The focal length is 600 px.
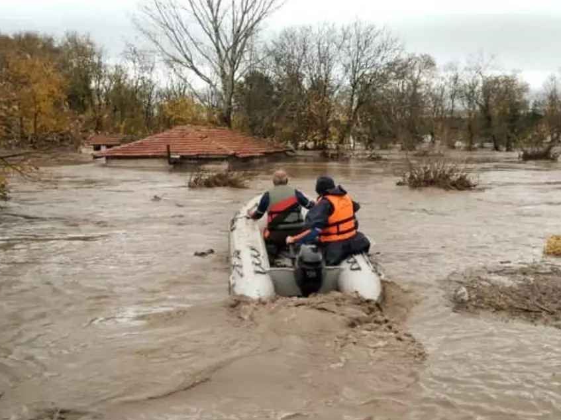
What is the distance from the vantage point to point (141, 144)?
29339mm

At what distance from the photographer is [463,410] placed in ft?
13.5

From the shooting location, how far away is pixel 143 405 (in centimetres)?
418

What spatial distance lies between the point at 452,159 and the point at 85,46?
132 ft

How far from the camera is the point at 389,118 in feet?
125

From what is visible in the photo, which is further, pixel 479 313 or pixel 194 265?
pixel 194 265

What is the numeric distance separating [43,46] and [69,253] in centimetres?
4653

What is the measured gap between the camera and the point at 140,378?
4.62m

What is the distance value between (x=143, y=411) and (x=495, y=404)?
2.49 metres

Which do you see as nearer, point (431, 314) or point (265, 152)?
point (431, 314)

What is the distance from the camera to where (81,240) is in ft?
34.5

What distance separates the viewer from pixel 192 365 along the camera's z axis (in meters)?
4.85

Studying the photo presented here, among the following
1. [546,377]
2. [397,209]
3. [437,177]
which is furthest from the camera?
[437,177]

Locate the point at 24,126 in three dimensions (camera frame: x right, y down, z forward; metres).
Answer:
(-17.12, -5.58, 40.51)

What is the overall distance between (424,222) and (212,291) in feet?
21.8

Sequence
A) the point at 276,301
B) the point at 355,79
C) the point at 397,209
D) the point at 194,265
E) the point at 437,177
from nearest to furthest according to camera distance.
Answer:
the point at 276,301 → the point at 194,265 → the point at 397,209 → the point at 437,177 → the point at 355,79

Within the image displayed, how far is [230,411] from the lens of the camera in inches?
162

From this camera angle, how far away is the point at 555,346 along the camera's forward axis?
5.28m

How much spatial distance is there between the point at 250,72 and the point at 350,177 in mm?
16968

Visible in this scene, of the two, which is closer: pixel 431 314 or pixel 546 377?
pixel 546 377

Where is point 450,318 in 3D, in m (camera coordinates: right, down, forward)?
(1.77, 1.13, 6.16)

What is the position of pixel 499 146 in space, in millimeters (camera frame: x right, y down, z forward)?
(19569, -5714, 53417)

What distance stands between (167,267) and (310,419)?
4.91 meters
